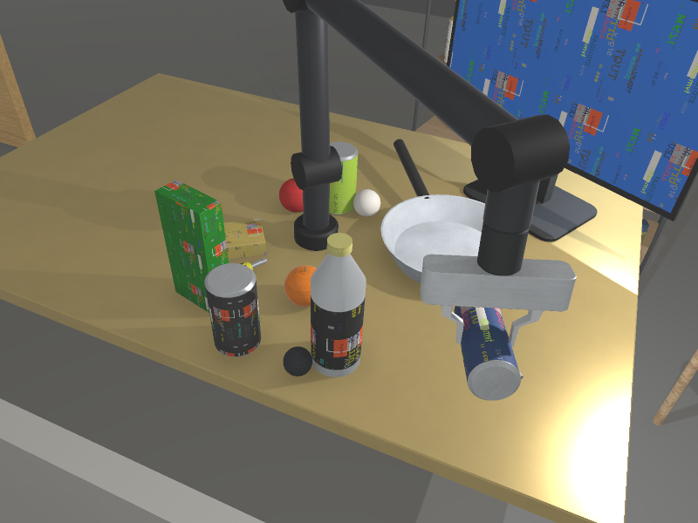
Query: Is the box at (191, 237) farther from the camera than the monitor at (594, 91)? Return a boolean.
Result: False
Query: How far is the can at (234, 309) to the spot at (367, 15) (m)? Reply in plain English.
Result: From the can at (234, 309) to the spot at (367, 15) it is 0.39 m.
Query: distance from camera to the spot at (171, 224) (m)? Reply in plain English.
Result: Along the camera's viewing axis, the spot at (171, 224) is 0.79 m out.
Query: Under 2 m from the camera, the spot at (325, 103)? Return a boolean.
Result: True
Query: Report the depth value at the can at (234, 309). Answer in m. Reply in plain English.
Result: The depth at the can at (234, 309) is 0.74 m.
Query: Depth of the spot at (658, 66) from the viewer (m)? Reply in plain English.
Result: The range from the camera to the spot at (658, 66) is 0.84 m.
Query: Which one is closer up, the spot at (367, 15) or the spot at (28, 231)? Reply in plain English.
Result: Measured from the camera, the closer of the spot at (367, 15) and the spot at (28, 231) is the spot at (367, 15).
